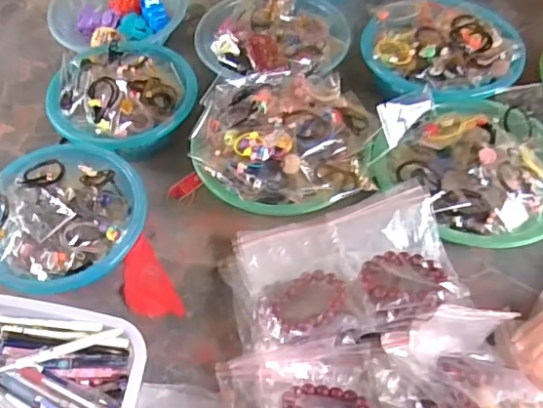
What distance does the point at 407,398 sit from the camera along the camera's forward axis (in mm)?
613

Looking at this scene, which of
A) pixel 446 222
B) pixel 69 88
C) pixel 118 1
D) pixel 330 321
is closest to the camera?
pixel 330 321

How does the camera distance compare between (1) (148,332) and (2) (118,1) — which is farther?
(2) (118,1)

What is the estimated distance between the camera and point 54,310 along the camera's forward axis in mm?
621

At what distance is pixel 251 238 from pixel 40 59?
579 millimetres

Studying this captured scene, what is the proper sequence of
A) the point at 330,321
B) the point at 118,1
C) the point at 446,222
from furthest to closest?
the point at 118,1, the point at 446,222, the point at 330,321

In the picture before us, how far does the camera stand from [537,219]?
743 mm

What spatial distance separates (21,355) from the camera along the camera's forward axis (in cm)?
52.8

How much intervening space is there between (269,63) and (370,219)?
307 millimetres

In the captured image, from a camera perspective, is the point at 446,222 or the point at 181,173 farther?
the point at 181,173

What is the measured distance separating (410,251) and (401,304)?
3.05 inches

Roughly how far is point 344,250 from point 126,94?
0.379m

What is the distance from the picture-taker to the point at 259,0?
0.955m

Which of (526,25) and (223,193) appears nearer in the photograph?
(223,193)

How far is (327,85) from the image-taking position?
0.804 meters

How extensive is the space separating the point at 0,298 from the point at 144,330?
0.184 m

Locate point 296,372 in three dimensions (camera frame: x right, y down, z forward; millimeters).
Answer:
(28, 197, 646)

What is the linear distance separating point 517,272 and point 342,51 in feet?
1.351

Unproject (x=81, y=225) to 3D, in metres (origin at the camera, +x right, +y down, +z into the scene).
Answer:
(-0.247, 0.028, 0.682)

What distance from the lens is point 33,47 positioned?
3.286 feet

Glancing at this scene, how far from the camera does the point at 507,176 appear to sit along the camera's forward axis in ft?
2.454

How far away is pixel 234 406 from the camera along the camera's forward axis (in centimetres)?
60.8

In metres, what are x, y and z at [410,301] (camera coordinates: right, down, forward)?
(0.149, 0.108, 0.633)
